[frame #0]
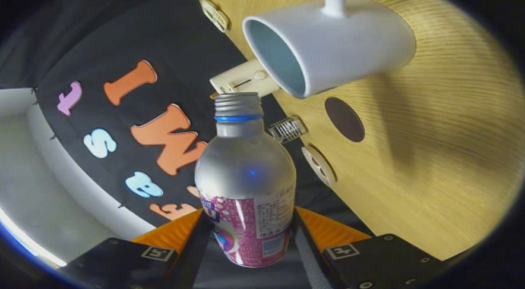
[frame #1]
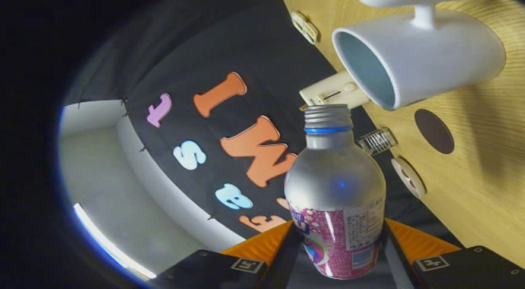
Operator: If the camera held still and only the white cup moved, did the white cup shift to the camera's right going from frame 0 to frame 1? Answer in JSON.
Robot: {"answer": "yes"}
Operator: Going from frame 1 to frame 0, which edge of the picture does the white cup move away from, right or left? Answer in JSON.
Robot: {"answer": "right"}
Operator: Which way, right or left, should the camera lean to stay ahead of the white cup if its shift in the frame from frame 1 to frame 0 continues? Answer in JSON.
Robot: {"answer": "left"}
